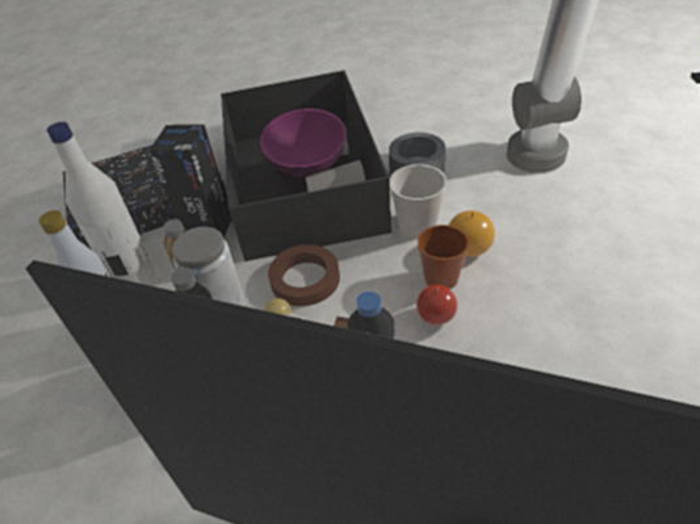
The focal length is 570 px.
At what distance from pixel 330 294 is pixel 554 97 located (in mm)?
505

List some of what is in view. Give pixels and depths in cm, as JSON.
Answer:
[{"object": "cup", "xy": [418, 187], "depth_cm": 99.4}, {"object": "bowl", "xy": [304, 142], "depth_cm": 110.1}]

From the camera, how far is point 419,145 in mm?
1128

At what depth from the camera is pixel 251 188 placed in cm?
111.9

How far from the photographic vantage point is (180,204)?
95.4 cm

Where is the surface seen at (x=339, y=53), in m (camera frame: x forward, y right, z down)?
(1.497, -0.030, -0.546)

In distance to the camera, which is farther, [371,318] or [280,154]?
[280,154]

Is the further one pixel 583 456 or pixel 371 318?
pixel 371 318

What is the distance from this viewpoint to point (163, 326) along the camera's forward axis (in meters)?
0.334

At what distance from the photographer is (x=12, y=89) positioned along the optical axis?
1.528 m

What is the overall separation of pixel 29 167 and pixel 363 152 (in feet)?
2.484

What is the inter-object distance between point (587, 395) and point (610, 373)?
58.3 cm

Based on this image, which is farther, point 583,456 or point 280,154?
point 280,154

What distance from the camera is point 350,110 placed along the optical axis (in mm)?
1194

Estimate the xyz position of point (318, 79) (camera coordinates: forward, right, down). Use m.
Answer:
(1.178, -0.067, -0.377)

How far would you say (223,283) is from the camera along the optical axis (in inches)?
32.49

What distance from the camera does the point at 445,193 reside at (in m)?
1.063

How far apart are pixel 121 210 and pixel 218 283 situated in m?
0.201
